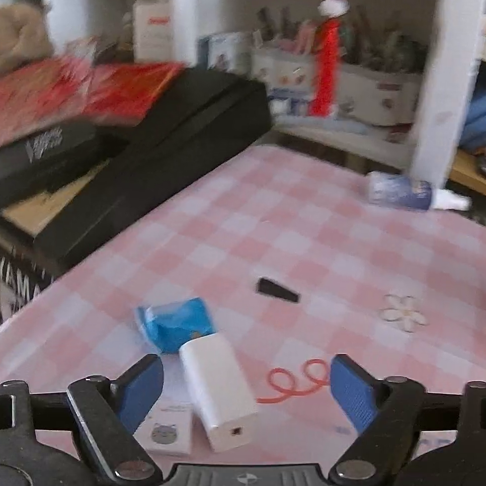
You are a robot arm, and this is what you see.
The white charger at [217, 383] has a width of 1.1 inches.
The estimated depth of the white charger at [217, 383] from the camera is 6.9 inches.
